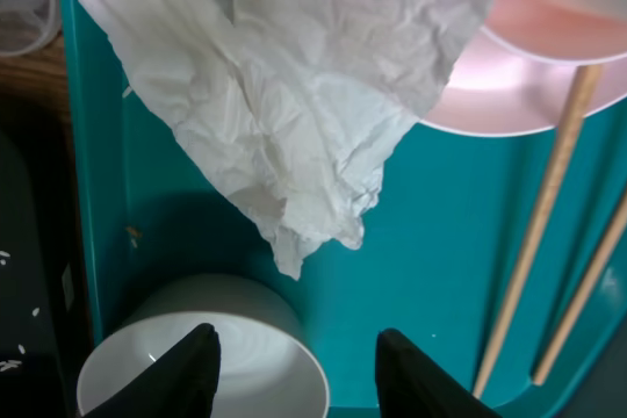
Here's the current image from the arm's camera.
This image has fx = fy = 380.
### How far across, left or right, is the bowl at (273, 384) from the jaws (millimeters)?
15 mm left

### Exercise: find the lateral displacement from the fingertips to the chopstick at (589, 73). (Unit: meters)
0.110 m right

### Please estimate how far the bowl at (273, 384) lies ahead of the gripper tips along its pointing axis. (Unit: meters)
approx. 0.085 m

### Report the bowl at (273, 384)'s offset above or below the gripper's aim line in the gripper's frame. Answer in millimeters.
121 mm down

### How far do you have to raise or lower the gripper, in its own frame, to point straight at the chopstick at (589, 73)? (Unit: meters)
0.056 m up

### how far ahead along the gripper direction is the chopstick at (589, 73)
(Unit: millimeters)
approx. 78 mm

